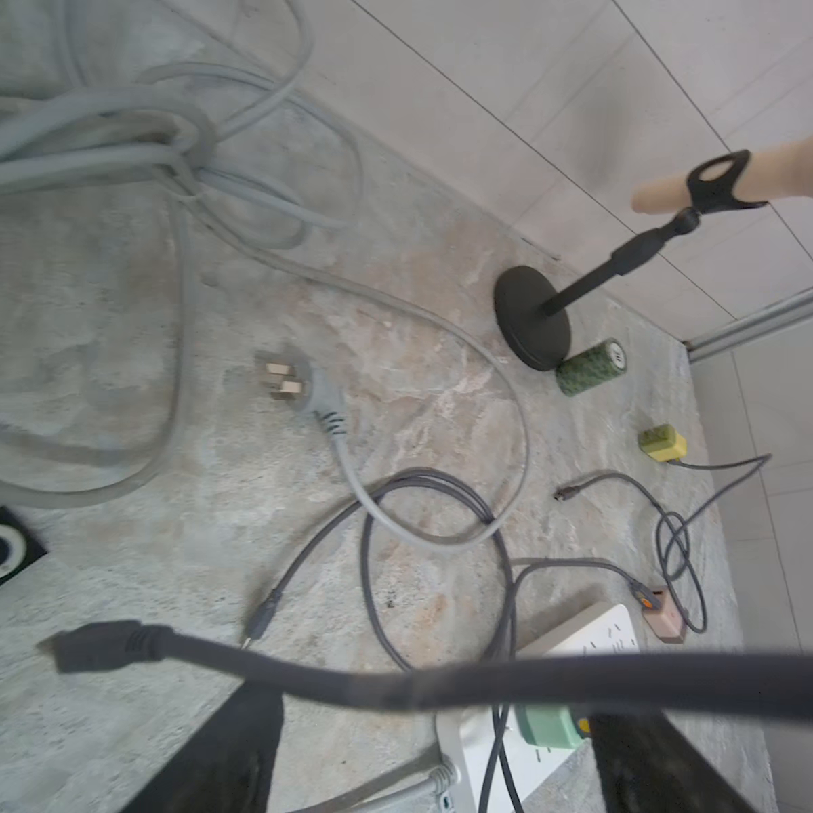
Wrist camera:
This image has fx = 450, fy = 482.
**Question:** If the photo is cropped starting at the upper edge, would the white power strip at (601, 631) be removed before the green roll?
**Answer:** no

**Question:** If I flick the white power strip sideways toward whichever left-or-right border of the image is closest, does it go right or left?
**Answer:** right

